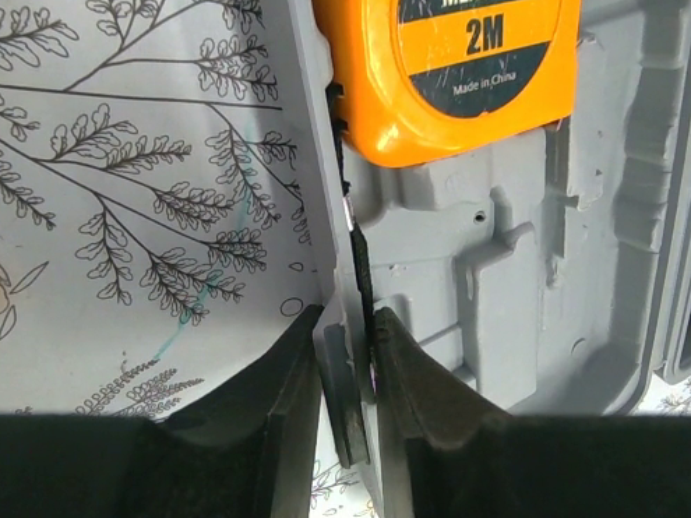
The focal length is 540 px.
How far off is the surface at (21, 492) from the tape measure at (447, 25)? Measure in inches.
around 3.9 inches
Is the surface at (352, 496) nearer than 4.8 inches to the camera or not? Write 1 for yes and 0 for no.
0
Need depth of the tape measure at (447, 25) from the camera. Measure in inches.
around 4.0 inches
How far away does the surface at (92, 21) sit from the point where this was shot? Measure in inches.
around 3.9 inches
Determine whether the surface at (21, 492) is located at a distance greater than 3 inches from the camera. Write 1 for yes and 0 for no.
0
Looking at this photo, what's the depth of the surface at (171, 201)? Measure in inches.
around 4.7 inches
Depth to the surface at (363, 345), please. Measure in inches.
around 5.2 inches
